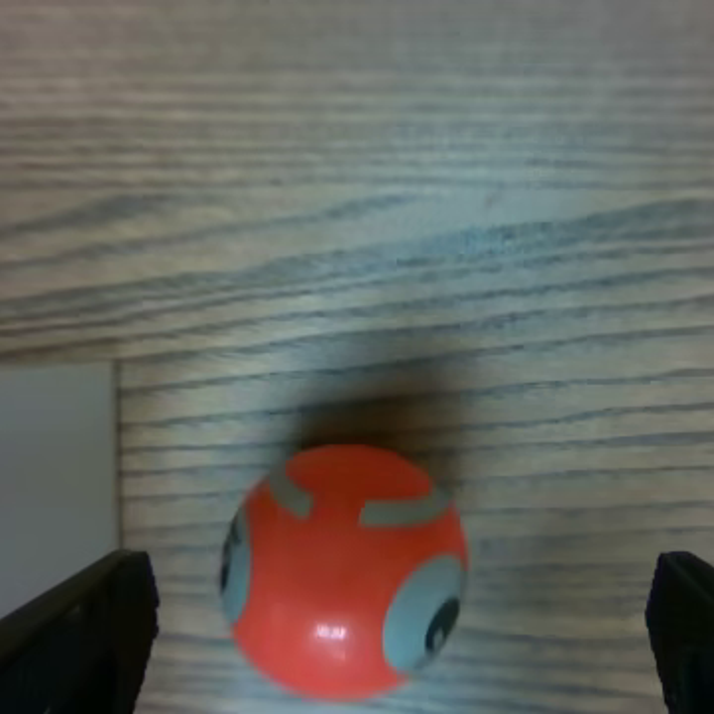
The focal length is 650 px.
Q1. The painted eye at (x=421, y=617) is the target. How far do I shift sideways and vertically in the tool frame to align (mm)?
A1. 6 to the right, then 34 down

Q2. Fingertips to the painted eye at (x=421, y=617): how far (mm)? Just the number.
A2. 43

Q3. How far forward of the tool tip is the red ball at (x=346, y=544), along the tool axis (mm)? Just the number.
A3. 31

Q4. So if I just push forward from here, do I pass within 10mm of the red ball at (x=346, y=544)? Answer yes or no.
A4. No

